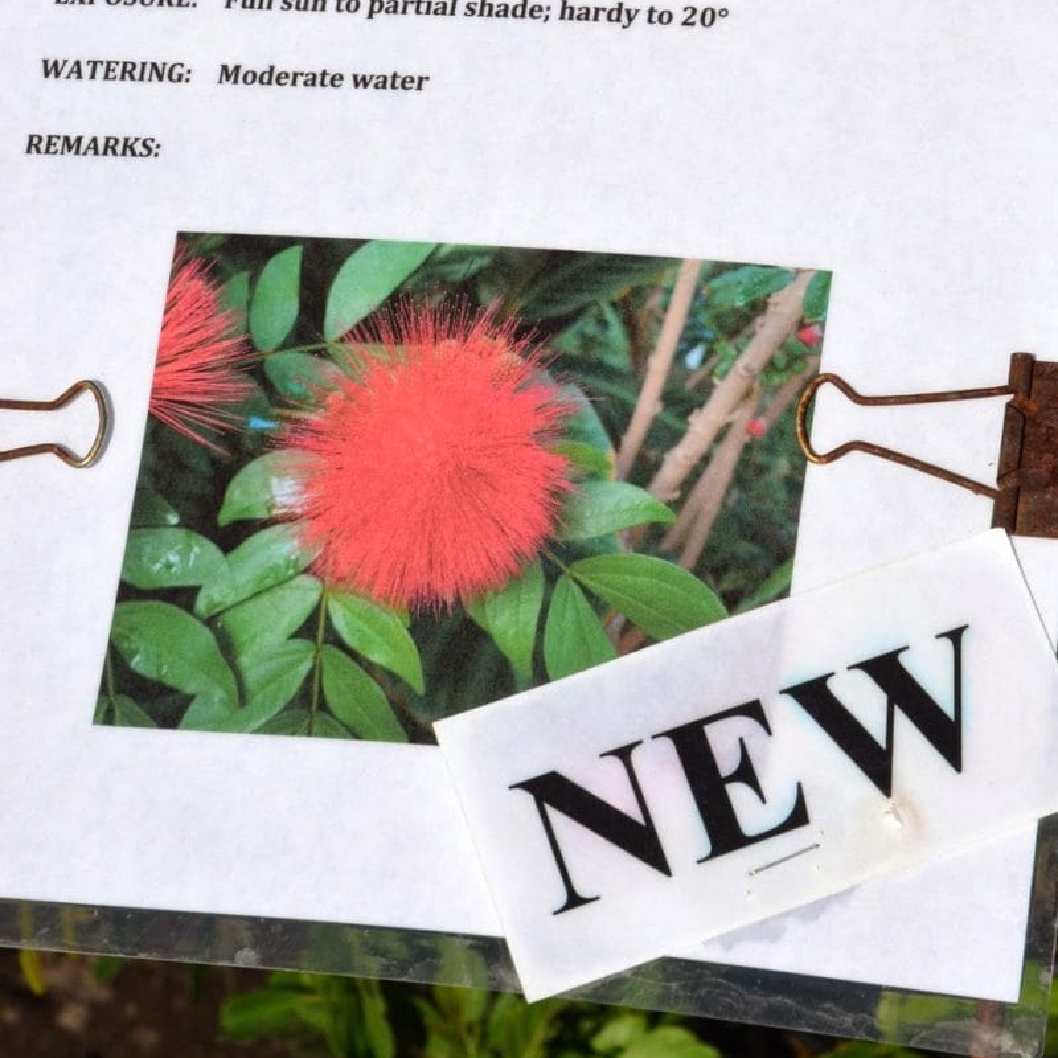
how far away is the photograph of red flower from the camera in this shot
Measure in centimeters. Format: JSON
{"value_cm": 49}
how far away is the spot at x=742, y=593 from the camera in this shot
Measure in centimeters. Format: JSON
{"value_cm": 48}
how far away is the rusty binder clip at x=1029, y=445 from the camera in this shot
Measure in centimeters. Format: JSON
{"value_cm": 48}
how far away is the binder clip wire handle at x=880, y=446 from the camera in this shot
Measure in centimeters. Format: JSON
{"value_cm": 48}
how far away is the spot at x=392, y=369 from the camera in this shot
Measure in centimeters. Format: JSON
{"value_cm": 50}
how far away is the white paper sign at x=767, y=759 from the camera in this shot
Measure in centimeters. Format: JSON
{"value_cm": 47}
